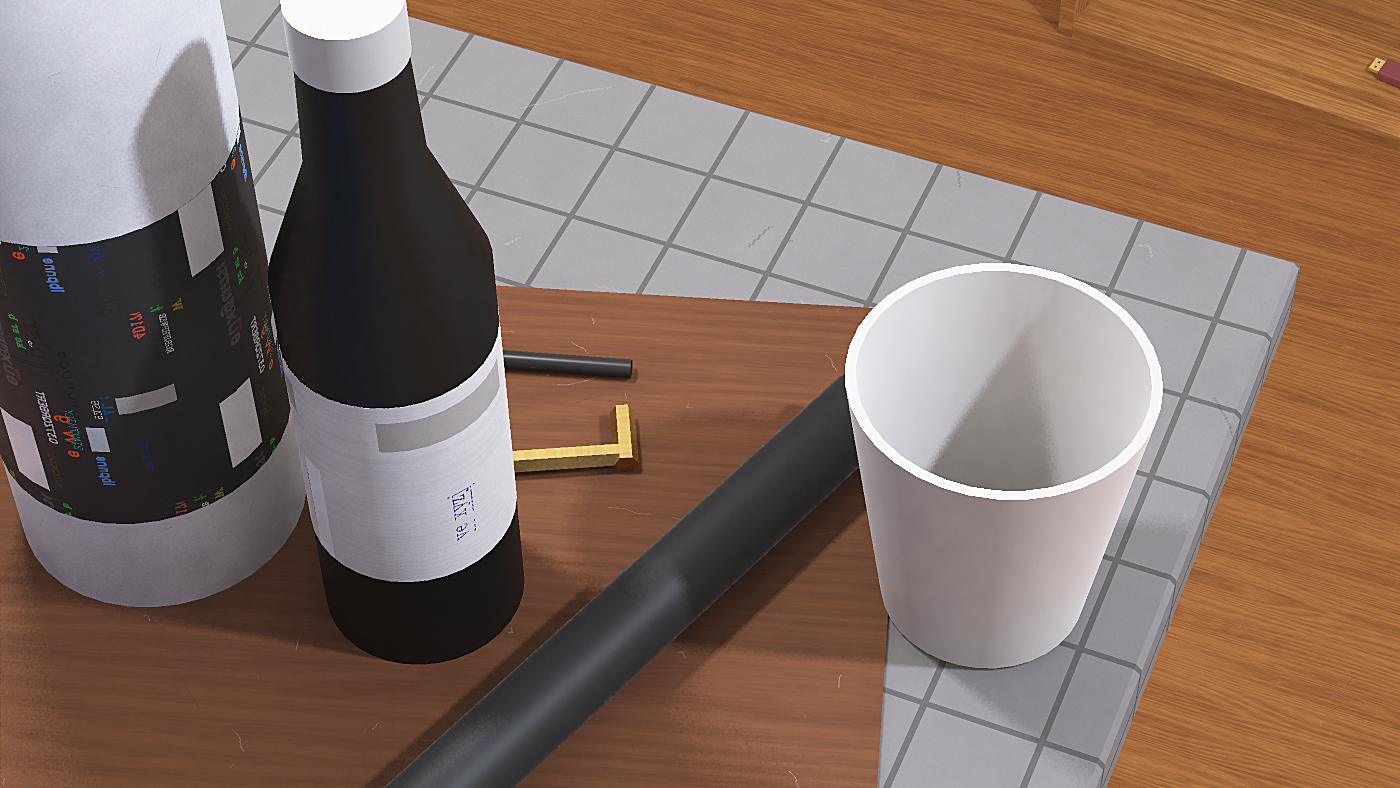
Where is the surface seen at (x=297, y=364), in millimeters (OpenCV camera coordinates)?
(-107, -8, 749)

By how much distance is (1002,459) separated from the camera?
0.853 meters

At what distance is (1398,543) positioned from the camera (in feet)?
6.398

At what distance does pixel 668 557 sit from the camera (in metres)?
0.827

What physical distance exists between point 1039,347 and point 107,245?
26.8 centimetres

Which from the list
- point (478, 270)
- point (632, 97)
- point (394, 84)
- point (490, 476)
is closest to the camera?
point (394, 84)

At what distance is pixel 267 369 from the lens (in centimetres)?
81.7

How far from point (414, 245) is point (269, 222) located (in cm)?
25.1

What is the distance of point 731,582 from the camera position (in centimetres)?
83.9

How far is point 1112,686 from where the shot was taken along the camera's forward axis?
0.828 m

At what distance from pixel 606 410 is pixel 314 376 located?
16.9 centimetres

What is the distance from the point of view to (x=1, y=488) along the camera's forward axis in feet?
2.891

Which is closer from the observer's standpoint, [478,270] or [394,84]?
[394,84]

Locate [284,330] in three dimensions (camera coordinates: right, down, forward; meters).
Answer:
(-0.109, -0.017, 0.744)

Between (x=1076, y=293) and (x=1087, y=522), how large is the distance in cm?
7.0

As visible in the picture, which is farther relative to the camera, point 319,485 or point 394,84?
point 319,485

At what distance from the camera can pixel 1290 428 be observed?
2020 mm
